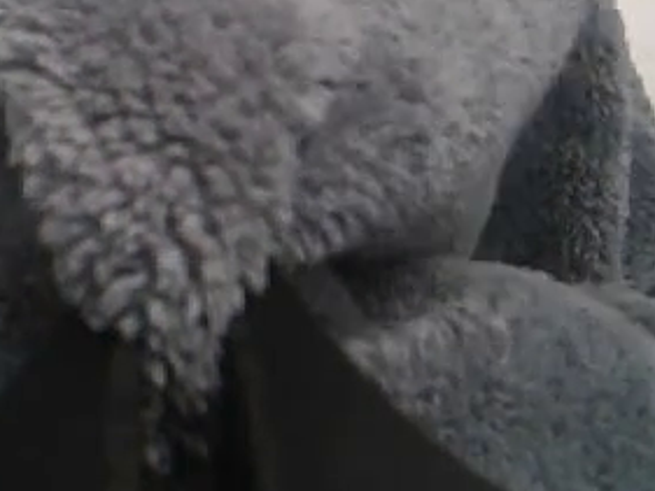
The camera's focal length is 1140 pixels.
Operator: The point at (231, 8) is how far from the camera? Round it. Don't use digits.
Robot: Twelve centimetres.
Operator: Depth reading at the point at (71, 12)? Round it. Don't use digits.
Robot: Eleven centimetres.
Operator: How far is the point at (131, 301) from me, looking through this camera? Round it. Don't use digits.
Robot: Ten centimetres.
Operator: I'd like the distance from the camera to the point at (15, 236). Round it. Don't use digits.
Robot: Thirteen centimetres.
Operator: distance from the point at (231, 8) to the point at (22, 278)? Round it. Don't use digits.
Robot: Four centimetres.
